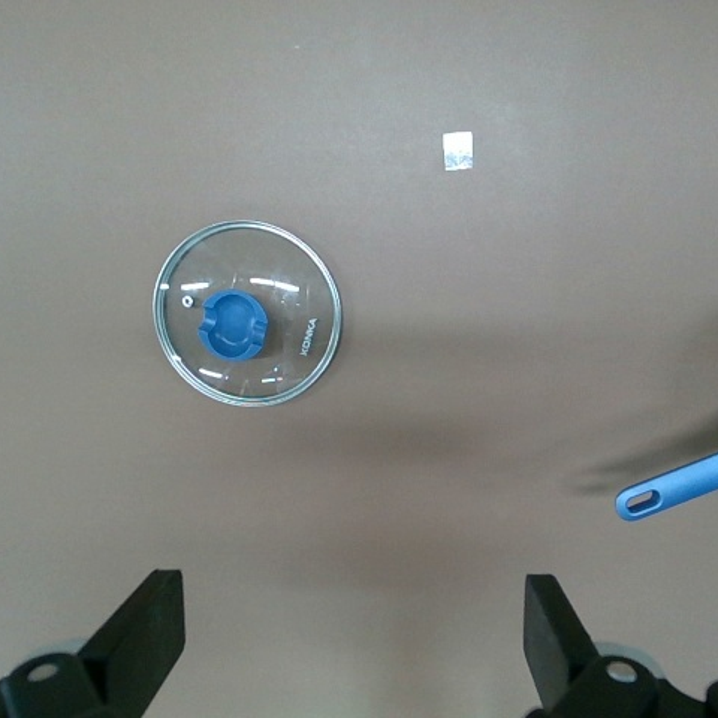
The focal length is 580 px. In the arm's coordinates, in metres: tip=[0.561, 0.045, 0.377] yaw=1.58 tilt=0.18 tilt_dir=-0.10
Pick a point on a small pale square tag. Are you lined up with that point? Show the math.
Small pale square tag: pixel (458, 150)
Where the gripper would land: (390, 322)
Offset right in the image ≈ 0.061 m
Offset up in the image ≈ 0.148 m
Image right, in the arm's axes = (cos(yaw), sin(yaw)) = (cos(1.58), sin(1.58)) = (-0.009, 1.000)
Image up, in the arm's axes = (-sin(yaw), cos(yaw)) = (-1.000, -0.009)
Move = offset right × image right + offset up × image up = 0.061 × (-0.009, 1.000) + 0.148 × (-1.000, -0.009) = (-0.149, 0.060) m
Target = tip + move = (0.561, 0.045) + (-0.149, 0.060) = (0.412, 0.105) m
Length of the move = √((-0.149)² + 0.060²) = 0.161 m
Lined up (within 0.02 m)? 0.161 ≥ 0.02, so no
